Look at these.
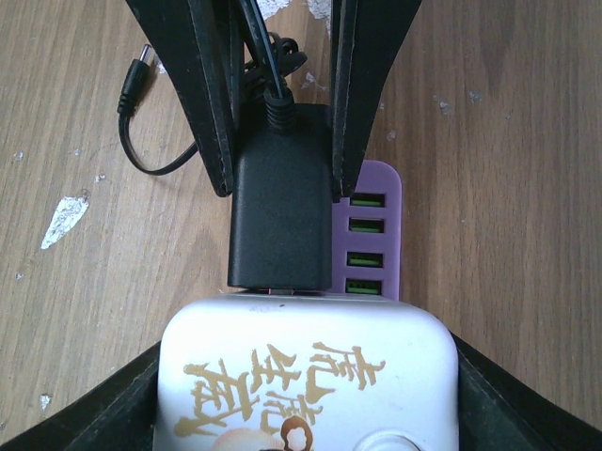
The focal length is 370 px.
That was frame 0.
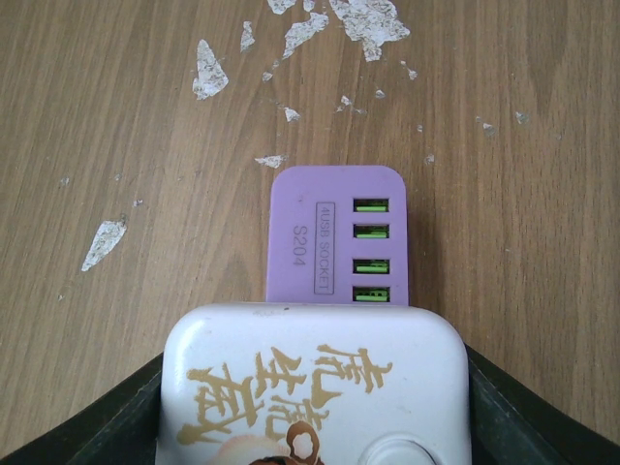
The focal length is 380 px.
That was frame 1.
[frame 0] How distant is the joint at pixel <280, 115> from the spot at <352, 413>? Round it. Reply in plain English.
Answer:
About 7 cm, straight-line.
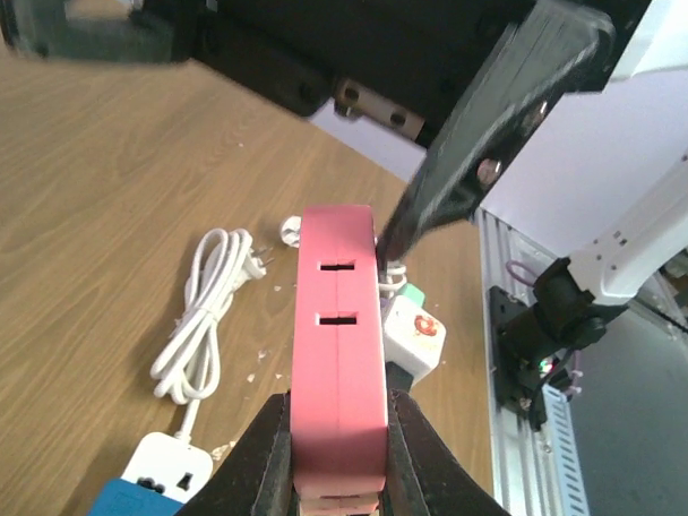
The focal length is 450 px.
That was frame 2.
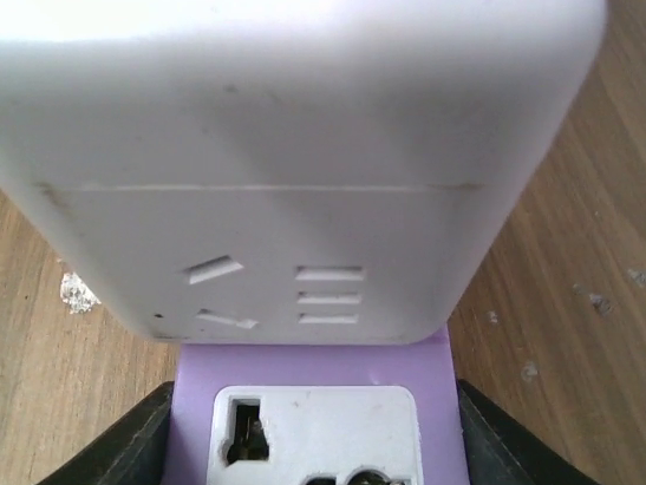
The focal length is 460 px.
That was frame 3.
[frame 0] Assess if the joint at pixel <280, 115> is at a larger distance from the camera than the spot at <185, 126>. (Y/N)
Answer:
N
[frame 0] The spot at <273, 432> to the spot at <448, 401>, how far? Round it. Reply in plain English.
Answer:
Looks like 3 cm.
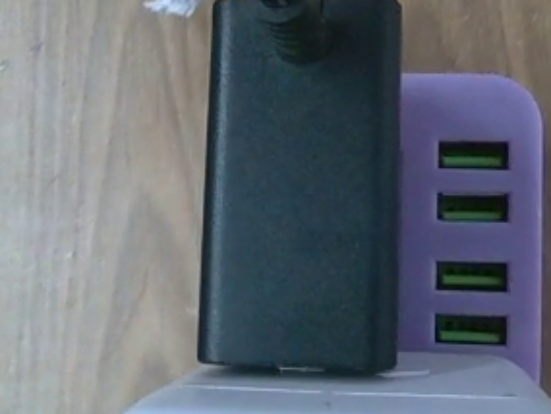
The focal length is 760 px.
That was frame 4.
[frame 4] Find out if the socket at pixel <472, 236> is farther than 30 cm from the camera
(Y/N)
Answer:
N
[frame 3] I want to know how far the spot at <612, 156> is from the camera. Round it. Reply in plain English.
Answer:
About 15 cm.
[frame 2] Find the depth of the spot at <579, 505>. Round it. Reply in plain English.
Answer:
It's 47 cm away.
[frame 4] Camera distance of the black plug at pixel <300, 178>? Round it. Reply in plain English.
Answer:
Estimated at 10 cm.
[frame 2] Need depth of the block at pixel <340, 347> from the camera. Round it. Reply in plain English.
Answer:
Estimated at 8 cm.
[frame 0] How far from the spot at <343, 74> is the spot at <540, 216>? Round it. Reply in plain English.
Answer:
The distance is about 13 cm.
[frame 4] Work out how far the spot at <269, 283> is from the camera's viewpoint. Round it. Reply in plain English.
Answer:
9 cm or so.
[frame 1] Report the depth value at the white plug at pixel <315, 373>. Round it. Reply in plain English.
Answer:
That's 7 cm.
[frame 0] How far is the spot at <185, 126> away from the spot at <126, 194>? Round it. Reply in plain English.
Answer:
Roughly 4 cm in a straight line.
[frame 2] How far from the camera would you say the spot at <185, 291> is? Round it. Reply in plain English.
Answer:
38 cm or so.
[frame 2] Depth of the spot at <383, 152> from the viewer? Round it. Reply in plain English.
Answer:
I'd say 75 cm.
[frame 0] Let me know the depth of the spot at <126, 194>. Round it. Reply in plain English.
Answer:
The camera is 17 cm from the spot at <126, 194>.
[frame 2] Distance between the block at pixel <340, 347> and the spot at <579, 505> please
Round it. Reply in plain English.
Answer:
My estimate is 53 cm.
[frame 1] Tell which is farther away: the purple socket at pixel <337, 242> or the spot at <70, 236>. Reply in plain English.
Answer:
The spot at <70, 236> is further.
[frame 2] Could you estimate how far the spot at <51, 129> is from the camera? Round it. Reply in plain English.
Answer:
Estimated at 43 cm.
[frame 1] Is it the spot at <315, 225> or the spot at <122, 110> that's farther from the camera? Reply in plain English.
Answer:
The spot at <122, 110> is the more distant one.
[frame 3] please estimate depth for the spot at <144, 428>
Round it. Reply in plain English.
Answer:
It's about 7 cm away.
